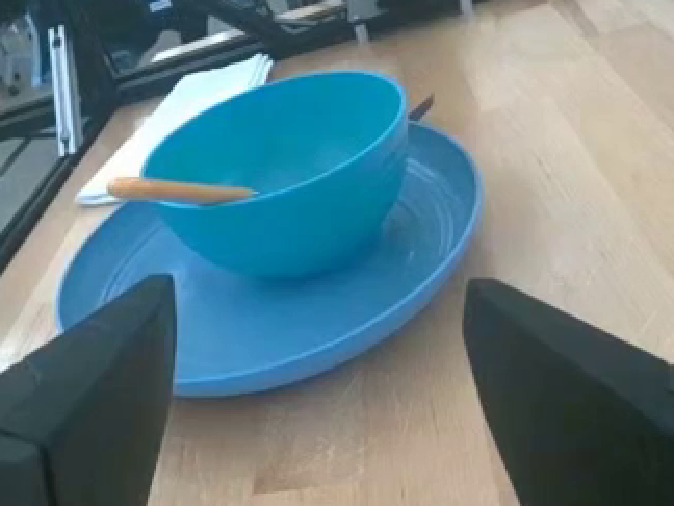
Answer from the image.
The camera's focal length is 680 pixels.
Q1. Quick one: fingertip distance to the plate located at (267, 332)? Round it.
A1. Roughly 24 cm.

